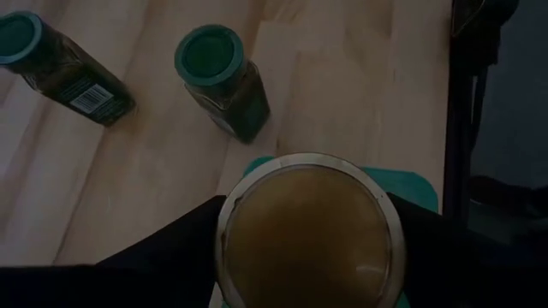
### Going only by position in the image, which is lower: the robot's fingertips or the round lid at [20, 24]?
The robot's fingertips

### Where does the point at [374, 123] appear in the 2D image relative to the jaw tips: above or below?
Above

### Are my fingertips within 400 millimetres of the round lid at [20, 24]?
Yes

